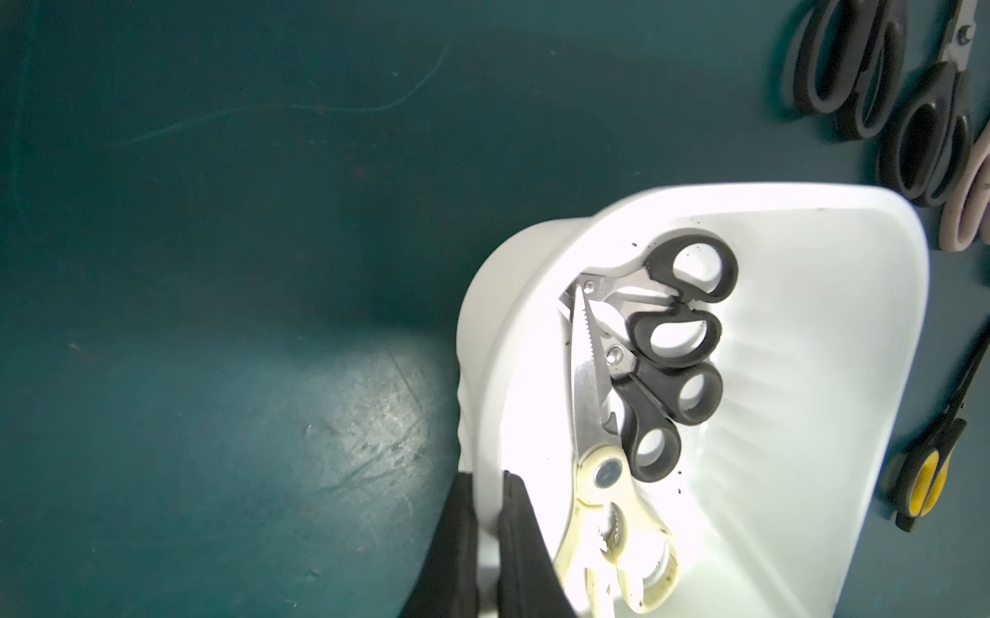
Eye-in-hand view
The white storage box at pixel (x=803, y=375) — how far ahead of the fingertips along the approach axis, in centimetres? Answer in JSON.
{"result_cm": 5.6}

In this picture, the white storage box at pixel (x=803, y=375) is left of the gripper or right? Answer in JSON.
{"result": "right"}

